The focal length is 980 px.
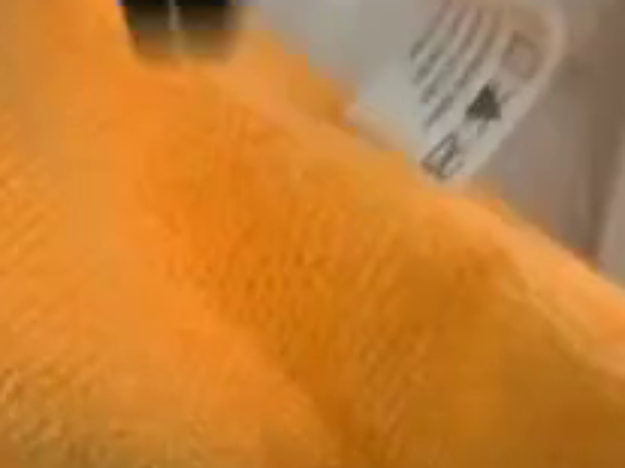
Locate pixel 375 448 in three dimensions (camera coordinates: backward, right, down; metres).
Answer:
(-0.113, 0.007, 0.025)

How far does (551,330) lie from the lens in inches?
4.23

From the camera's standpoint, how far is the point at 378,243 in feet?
0.38

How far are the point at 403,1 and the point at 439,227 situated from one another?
7.7 centimetres

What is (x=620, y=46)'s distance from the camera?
174 mm

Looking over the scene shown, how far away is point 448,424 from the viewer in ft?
0.36

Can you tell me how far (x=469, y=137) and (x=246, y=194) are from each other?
0.186 feet

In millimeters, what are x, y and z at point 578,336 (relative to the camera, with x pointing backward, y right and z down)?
(-107, 27, 11)

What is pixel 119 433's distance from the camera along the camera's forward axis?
10.5cm

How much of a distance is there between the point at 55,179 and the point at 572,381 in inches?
2.43

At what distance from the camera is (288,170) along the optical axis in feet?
0.39

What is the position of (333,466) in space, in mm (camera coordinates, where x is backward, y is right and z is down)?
(-111, 2, 27)

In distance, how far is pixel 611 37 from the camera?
0.572ft

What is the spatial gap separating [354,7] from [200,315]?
8.4cm

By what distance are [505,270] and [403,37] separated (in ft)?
0.25

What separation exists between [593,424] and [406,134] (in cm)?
7.3

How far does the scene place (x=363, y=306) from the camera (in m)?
0.11

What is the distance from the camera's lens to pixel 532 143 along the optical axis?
0.17 meters
